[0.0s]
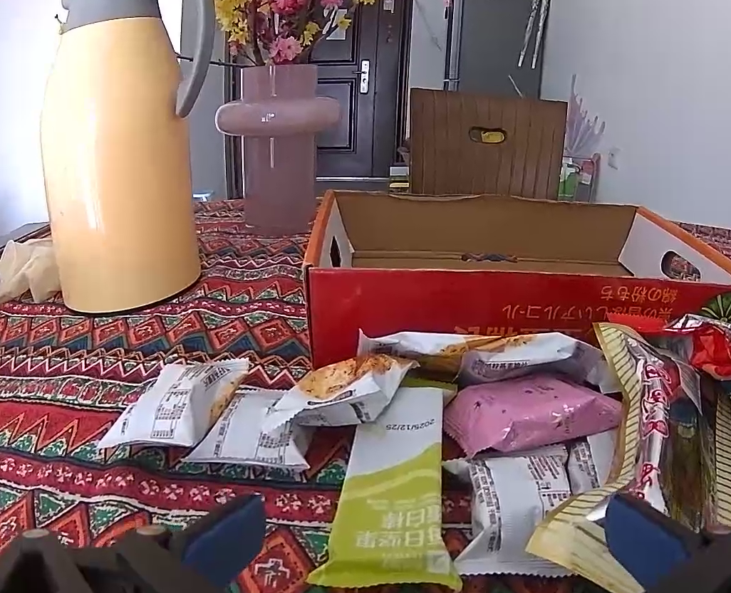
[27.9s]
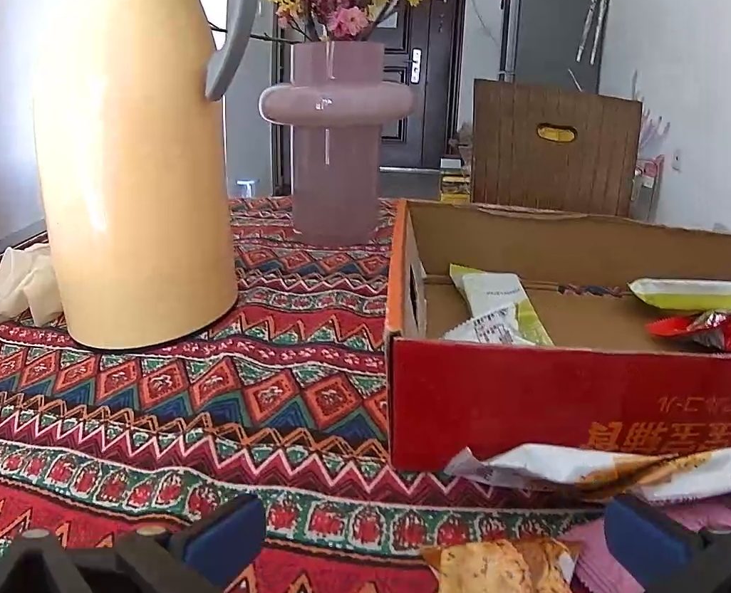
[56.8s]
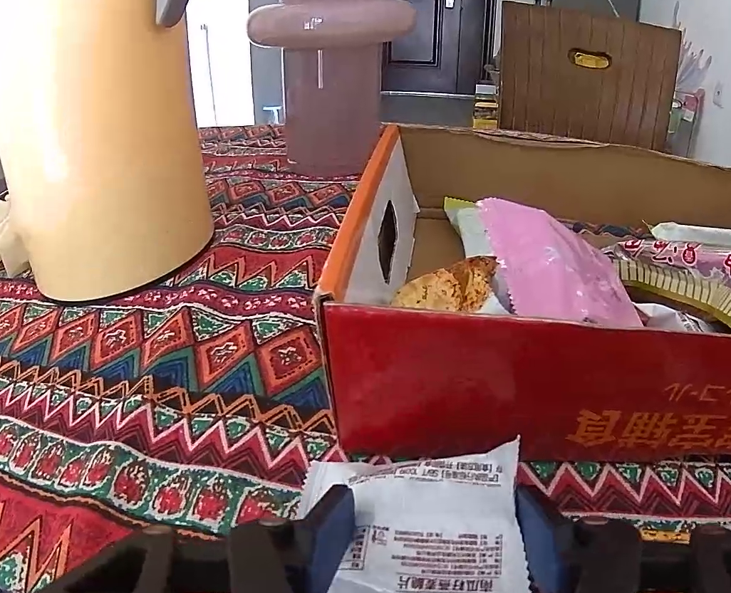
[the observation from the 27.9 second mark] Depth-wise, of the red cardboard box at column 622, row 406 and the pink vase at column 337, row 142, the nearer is the red cardboard box.
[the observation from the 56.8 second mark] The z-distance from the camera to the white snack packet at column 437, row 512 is 0.14 m.
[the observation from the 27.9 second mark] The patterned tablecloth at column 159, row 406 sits 0.28 m from the camera.
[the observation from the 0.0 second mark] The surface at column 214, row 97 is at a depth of 3.16 m.
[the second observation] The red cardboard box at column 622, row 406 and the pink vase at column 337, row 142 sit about 0.37 m from each other.
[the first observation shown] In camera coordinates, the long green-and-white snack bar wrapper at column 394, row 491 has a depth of 0.21 m.
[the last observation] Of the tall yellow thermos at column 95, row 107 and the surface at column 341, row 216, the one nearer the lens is the tall yellow thermos at column 95, row 107.
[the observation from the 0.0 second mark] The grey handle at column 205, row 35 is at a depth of 0.38 m.
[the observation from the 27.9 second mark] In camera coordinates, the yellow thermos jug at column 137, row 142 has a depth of 0.29 m.
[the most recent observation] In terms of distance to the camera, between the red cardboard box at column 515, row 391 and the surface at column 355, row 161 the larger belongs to the surface at column 355, row 161.
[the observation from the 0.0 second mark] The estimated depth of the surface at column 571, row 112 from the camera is 2.38 m.
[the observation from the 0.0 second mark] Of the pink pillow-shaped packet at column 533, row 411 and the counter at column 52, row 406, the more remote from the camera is the counter.
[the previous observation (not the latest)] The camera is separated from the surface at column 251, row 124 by 3.04 m.
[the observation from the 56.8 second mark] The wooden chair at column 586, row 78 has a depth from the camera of 1.00 m.
